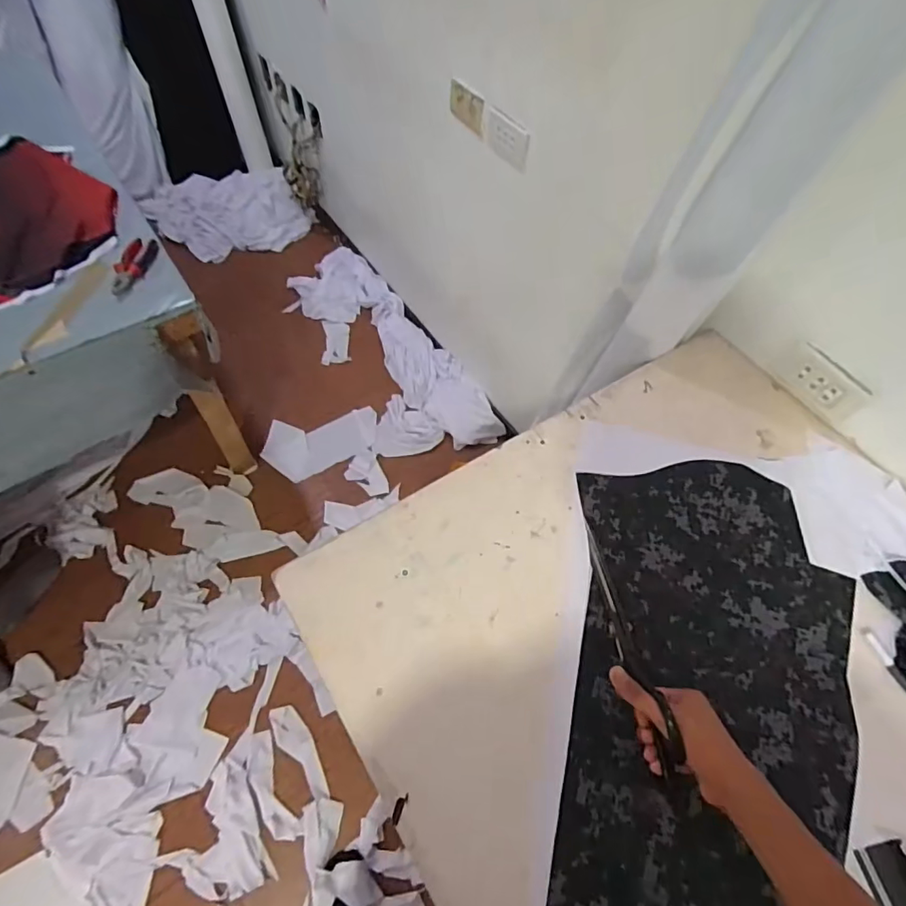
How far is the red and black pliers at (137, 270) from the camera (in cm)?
102.0
